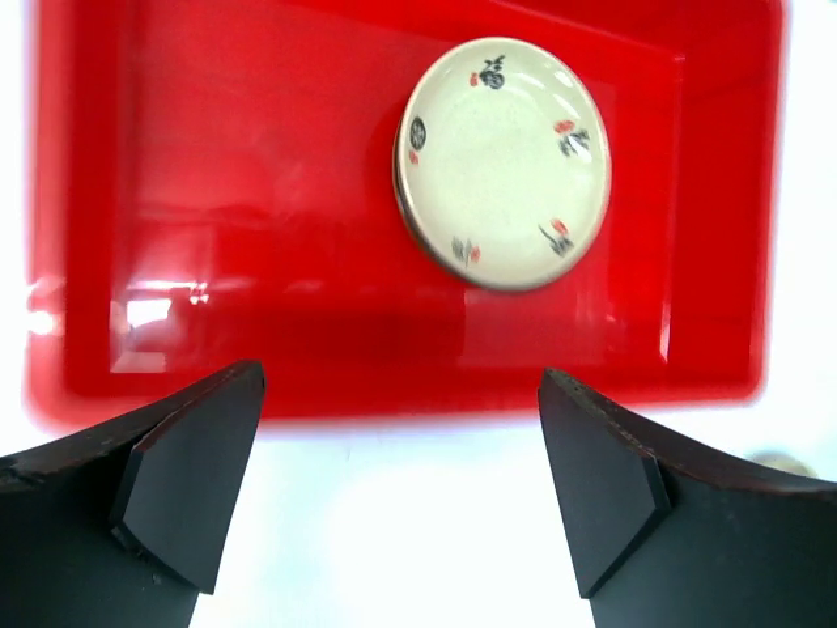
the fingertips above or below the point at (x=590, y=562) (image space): Above.
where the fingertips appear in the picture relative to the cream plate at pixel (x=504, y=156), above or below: Below.
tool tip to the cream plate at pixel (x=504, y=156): 22.4 centimeters.
